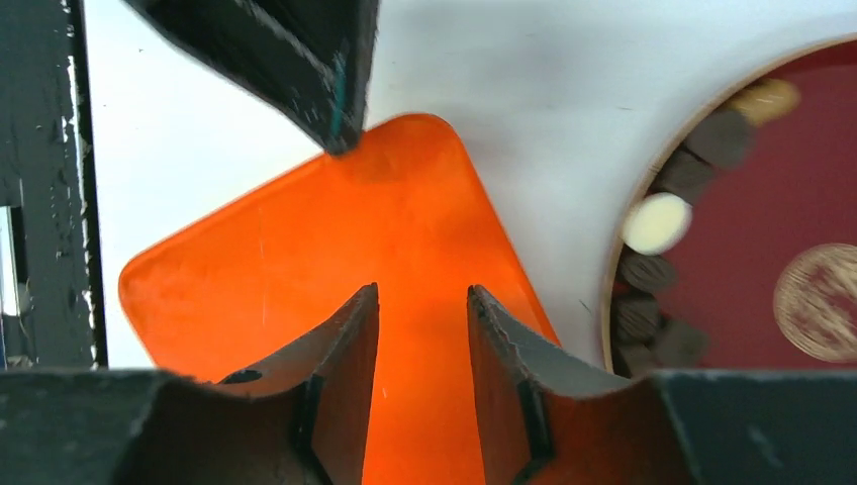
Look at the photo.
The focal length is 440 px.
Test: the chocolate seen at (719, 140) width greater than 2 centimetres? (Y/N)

Y.

